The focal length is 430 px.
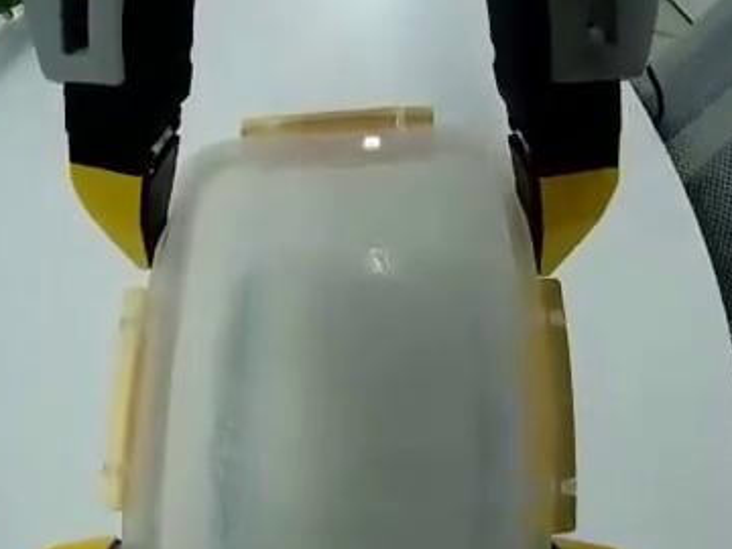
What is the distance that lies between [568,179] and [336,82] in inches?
7.72

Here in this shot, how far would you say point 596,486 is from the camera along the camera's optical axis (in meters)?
0.14

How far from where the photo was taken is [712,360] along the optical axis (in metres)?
0.16

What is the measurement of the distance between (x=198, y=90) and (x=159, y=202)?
0.665 feet

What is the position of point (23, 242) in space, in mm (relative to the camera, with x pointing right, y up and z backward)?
(-229, 32, -224)

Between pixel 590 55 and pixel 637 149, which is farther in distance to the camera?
pixel 637 149

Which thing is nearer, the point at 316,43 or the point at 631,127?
the point at 631,127

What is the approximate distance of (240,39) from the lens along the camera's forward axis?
28.5 cm

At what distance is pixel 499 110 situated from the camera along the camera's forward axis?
0.23m

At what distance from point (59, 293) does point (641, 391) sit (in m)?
0.30

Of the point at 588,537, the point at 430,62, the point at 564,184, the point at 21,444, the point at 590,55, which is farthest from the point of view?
the point at 430,62

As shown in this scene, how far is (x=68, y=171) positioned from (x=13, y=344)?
126mm

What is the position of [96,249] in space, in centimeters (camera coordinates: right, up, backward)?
(-15.1, 2.0, -21.1)

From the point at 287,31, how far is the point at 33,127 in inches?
9.38

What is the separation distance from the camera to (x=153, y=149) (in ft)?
0.29

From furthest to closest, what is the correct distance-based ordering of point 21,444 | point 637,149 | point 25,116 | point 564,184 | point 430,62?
point 25,116, point 430,62, point 637,149, point 21,444, point 564,184

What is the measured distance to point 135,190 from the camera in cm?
9.1

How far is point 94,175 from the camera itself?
0.09 metres

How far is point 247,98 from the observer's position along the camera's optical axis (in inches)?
9.82

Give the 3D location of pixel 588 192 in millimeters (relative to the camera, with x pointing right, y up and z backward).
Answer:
(52, 21, -91)

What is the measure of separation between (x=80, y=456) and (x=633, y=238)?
0.963 ft

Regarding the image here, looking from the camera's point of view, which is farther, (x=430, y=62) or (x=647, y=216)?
(x=430, y=62)

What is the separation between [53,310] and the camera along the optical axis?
19.7cm
